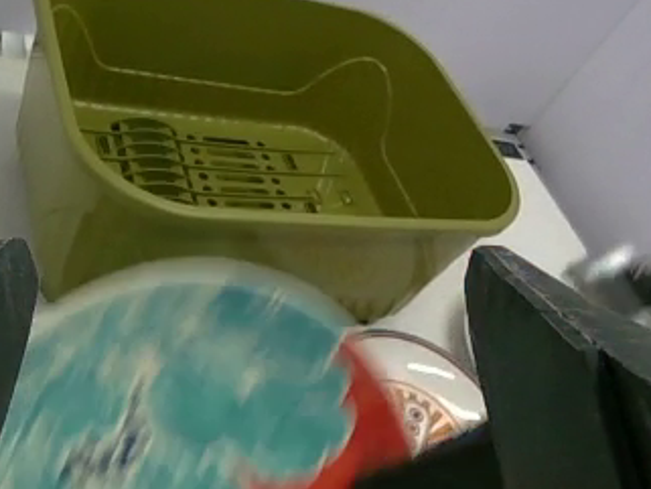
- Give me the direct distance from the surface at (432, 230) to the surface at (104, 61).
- Roughly 328 millimeters
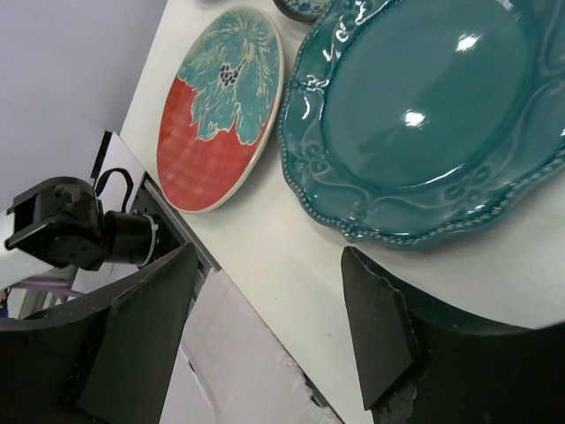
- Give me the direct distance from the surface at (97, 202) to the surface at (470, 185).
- Roughly 369 millimeters
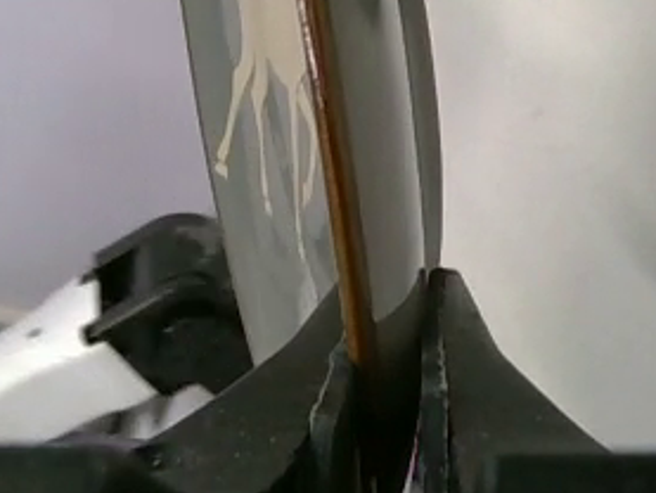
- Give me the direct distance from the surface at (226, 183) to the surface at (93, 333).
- Roughly 268 millimeters
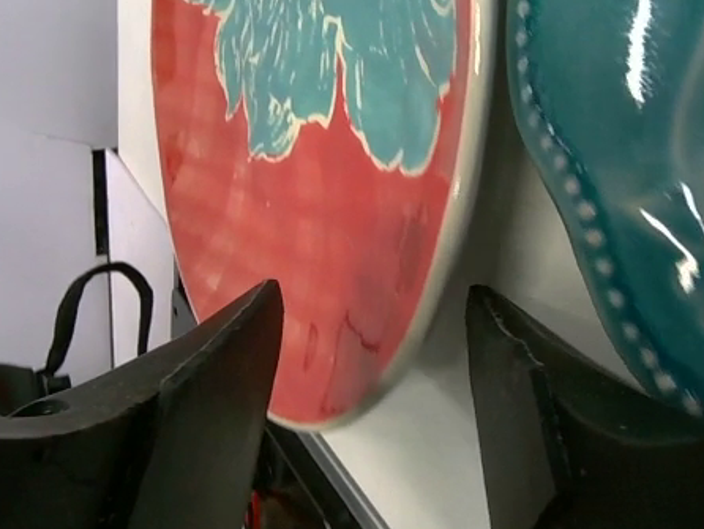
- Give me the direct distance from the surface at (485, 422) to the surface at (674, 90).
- Roughly 68 millimeters
